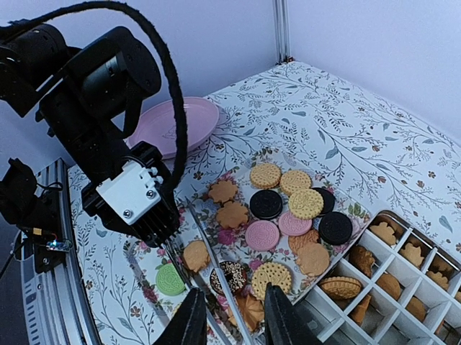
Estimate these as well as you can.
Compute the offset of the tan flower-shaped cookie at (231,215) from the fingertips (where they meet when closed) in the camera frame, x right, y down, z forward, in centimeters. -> -0.1, 0.8, 23.4
